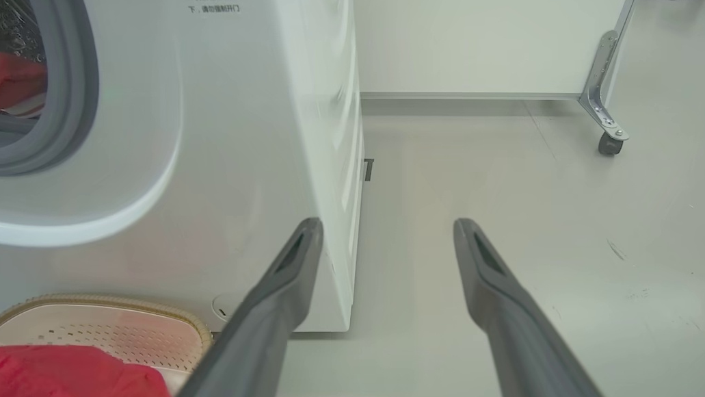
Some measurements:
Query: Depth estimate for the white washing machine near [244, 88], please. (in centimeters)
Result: about 20.6cm
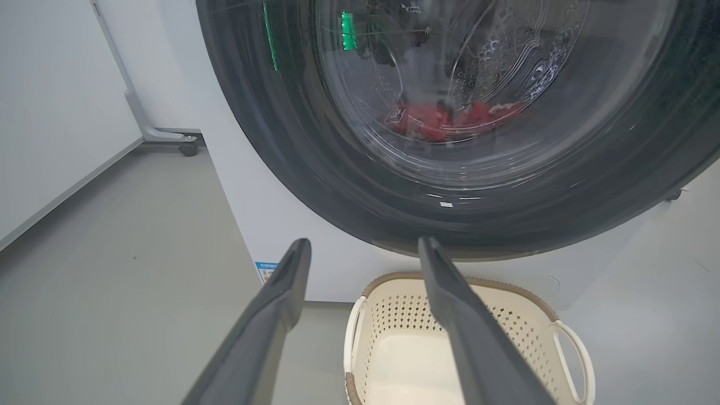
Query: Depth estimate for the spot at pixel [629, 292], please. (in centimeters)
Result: about 52.4cm
